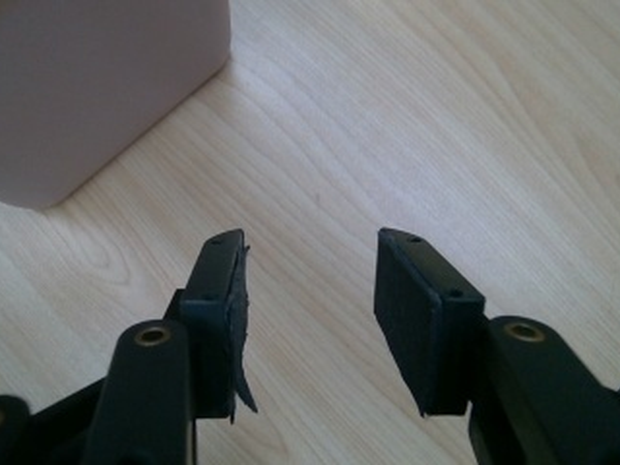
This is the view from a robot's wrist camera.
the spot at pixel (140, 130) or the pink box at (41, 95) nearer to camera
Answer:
the pink box at (41, 95)
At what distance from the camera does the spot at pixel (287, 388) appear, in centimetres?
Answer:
21.1 centimetres
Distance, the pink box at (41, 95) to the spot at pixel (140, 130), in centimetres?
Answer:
7.3 centimetres
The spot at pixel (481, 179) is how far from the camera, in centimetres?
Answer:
24.1 centimetres
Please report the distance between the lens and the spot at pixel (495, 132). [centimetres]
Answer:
24.7 centimetres
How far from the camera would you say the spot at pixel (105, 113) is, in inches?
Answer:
7.0 inches
